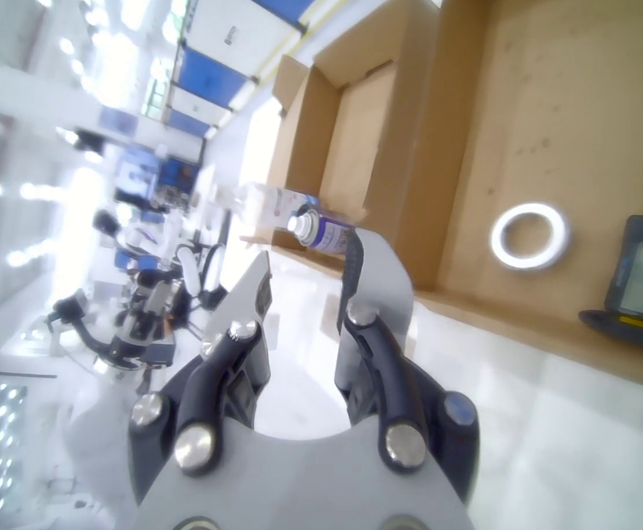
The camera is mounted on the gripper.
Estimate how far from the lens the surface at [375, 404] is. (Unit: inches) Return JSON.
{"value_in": 2.8}
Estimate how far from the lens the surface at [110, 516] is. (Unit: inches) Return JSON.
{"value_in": 17.6}
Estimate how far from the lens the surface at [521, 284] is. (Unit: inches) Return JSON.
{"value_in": 8.8}
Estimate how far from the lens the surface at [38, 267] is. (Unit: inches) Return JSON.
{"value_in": 165.4}
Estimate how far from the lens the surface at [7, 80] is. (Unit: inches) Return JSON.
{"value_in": 122.8}
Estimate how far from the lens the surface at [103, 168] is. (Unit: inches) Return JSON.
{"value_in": 178.6}
